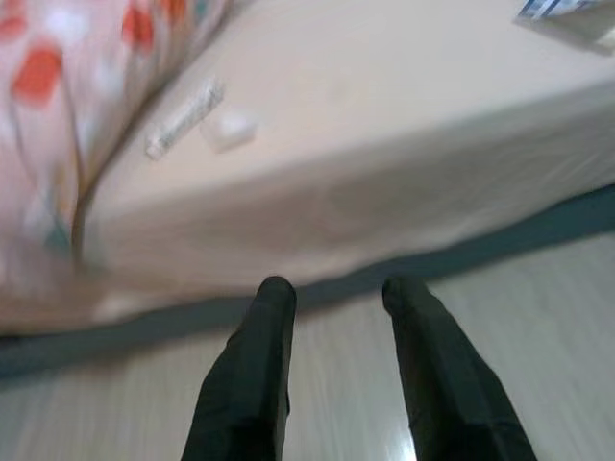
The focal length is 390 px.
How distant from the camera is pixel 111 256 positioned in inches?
21.26

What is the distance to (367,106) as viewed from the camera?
0.537m

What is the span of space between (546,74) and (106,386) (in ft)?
3.250

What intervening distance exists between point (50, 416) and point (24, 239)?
60.5cm

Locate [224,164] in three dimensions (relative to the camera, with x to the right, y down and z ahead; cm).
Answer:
(-11.4, -8.6, 52.4)

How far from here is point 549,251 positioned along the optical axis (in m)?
0.828

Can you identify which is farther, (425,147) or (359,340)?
(359,340)

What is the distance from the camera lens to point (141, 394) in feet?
2.699

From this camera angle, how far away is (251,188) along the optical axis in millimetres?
507

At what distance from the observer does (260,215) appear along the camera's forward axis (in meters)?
0.529

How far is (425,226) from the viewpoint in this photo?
1.983 ft

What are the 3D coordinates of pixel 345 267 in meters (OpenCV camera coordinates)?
(0.059, 0.063, 0.644)

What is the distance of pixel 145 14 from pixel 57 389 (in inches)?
31.74

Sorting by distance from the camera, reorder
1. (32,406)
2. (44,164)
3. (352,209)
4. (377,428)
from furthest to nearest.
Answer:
(32,406), (377,428), (352,209), (44,164)

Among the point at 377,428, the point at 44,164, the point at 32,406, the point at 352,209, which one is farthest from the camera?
the point at 32,406

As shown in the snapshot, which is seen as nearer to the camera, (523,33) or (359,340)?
(523,33)

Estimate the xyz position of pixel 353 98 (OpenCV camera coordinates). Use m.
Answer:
(0.061, -0.184, 0.551)

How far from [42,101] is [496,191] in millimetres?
610

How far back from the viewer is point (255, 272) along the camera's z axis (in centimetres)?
60.6

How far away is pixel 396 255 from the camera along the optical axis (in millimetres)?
649

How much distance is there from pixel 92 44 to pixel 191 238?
0.927 feet

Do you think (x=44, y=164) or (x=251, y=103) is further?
(x=251, y=103)

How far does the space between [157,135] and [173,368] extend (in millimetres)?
518
